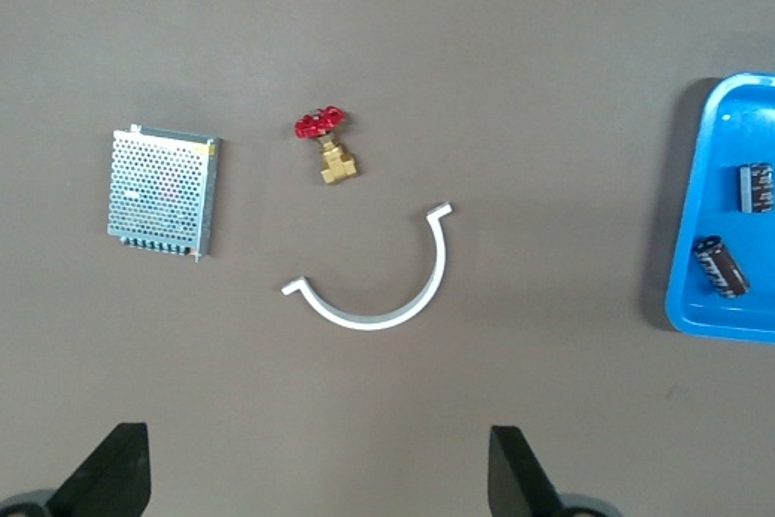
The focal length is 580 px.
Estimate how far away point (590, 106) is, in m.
0.586
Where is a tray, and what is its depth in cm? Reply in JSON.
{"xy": [690, 265], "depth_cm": 60.4}
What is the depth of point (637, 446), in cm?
65.3
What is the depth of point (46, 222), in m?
0.647
